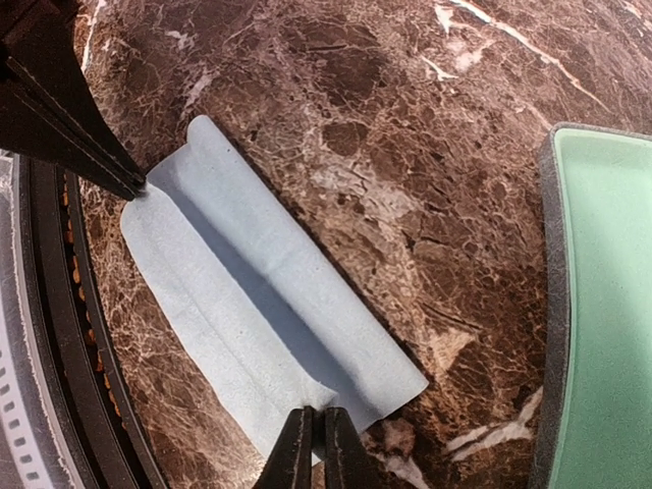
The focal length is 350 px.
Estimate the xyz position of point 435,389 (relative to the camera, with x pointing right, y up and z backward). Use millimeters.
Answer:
(39, -48, -104)

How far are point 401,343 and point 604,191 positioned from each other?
98mm

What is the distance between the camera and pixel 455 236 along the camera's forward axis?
113 mm

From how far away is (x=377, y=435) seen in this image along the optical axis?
105 millimetres

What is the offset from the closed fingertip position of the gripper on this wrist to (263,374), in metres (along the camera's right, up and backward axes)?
(-0.018, 0.008, -0.018)

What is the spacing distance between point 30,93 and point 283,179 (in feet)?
0.313

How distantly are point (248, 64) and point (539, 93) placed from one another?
0.429 feet

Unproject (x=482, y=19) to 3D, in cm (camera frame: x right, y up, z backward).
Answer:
(7.8, 10.6, -12.8)

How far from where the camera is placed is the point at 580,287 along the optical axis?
0.094 meters

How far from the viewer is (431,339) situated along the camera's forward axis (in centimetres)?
10.8

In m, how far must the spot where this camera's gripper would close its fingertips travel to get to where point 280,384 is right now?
0.021

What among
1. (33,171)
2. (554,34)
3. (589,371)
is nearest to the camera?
(589,371)

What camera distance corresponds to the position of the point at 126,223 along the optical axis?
0.452 feet

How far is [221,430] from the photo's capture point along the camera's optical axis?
11.5 cm

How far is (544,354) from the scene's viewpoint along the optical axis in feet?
0.323

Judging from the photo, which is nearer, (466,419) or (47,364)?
(466,419)

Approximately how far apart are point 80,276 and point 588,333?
21.4cm

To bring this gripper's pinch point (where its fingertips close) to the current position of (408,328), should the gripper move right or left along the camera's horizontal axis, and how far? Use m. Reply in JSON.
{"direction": "right", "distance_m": 0.030}

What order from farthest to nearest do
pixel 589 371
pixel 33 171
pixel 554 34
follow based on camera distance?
pixel 33 171
pixel 554 34
pixel 589 371

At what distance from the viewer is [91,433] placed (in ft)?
0.412

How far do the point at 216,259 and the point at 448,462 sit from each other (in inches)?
4.32

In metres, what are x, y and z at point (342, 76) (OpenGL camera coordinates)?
(0.011, 0.071, -0.135)

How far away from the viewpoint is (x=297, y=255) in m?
0.120

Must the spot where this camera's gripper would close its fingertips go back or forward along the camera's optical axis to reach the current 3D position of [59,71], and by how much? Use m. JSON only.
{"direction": "back", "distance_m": 0.017}

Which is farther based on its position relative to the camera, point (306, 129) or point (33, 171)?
point (33, 171)

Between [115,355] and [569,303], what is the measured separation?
0.174 m

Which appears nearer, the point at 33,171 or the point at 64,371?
the point at 64,371
